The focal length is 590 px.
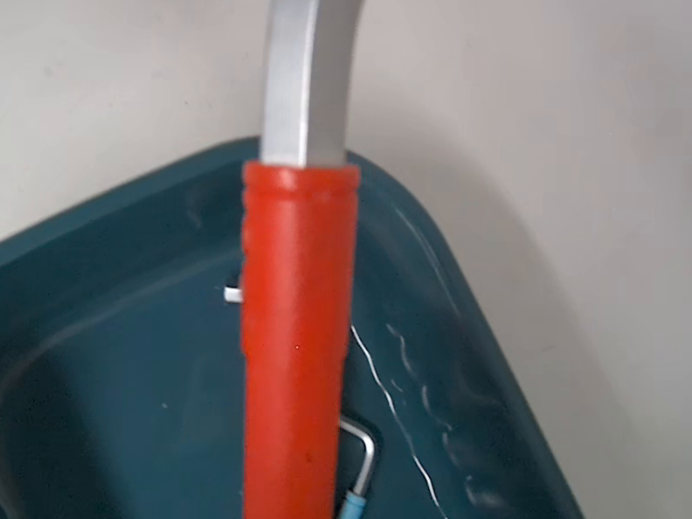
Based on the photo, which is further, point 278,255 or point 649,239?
point 649,239

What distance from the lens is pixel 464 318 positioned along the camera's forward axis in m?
0.174

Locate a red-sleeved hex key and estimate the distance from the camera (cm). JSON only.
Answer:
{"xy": [296, 363], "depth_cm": 7.1}

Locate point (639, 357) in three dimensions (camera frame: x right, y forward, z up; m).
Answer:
(0.115, 0.253, -0.038)

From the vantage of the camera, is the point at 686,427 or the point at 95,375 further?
the point at 686,427

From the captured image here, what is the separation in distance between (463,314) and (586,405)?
0.100 meters

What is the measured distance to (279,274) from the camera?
0.070m

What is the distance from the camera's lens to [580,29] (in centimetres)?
27.7

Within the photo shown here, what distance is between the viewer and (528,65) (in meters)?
0.267

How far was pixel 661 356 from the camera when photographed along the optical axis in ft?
0.839

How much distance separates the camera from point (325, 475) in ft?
0.247

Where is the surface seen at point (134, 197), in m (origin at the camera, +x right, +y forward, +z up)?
(-0.058, 0.153, 0.016)

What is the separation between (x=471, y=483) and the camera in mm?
213

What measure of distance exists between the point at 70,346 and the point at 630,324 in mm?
218

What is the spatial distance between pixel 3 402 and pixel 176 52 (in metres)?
0.138

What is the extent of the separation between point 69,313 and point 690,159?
0.853ft

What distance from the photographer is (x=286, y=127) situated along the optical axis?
2.76 inches

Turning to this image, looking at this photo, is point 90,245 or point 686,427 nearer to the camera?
point 90,245
